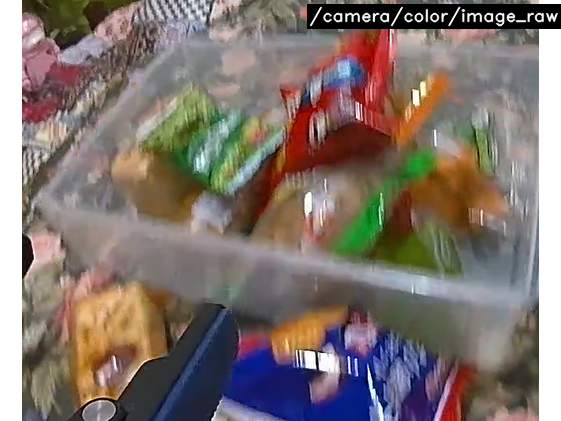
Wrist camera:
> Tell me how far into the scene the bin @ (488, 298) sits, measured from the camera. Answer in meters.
0.152 m
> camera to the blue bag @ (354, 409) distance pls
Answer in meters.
0.154 m
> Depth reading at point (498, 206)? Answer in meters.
0.226 m
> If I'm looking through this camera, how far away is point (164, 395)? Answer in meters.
0.084 m
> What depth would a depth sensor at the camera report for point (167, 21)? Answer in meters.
1.054 m
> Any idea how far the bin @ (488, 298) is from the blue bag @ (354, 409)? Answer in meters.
0.059 m
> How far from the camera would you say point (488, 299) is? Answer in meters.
0.151 m
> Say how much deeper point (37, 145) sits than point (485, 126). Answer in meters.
0.539 m
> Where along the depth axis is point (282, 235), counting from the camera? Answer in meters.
0.209 m
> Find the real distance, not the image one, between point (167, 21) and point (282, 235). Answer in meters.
0.989 m
